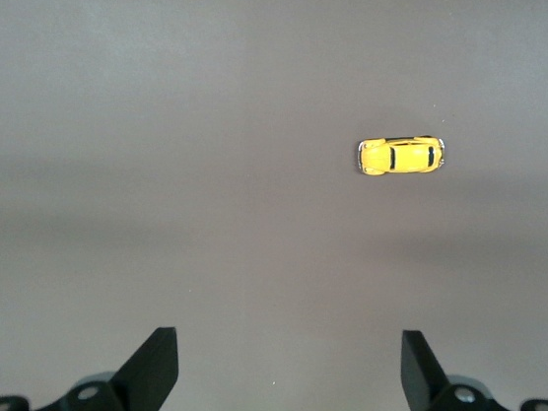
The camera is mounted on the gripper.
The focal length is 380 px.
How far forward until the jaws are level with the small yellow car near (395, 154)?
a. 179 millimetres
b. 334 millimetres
b
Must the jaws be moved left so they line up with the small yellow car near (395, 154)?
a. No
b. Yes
a
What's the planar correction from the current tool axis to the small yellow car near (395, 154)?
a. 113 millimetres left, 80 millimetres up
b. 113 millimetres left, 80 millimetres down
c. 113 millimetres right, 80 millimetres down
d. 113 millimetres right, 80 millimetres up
d
